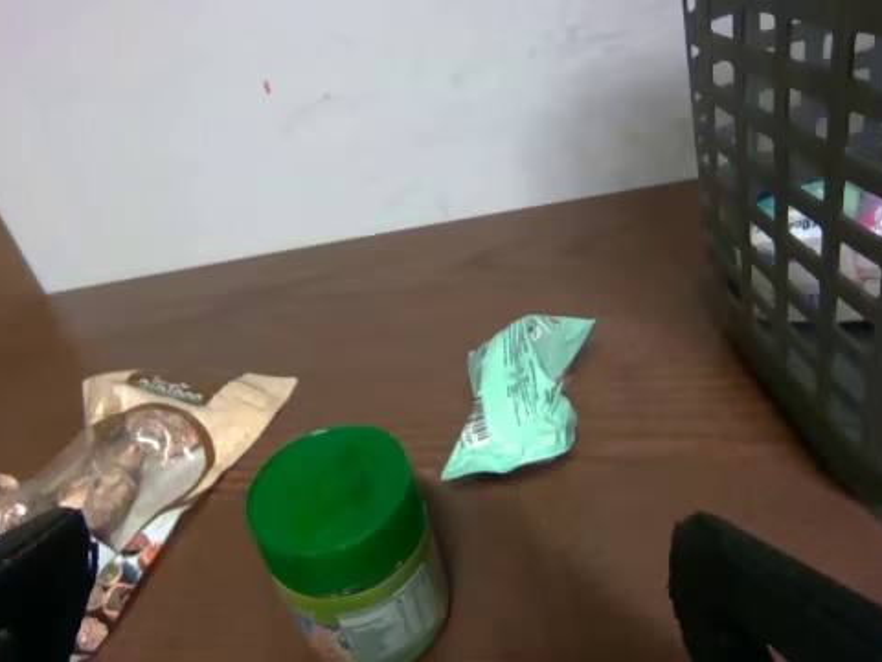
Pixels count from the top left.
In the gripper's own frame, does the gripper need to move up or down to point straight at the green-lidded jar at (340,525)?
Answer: down
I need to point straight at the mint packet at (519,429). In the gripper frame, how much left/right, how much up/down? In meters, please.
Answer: 0.07 m right / 0.10 m down
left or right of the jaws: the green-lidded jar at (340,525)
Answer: left
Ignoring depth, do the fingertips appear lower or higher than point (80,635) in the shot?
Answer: higher
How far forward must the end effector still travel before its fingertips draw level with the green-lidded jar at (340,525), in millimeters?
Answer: 90 mm
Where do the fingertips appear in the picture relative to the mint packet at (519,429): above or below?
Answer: below
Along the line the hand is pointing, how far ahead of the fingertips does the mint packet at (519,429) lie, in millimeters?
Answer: 171 mm
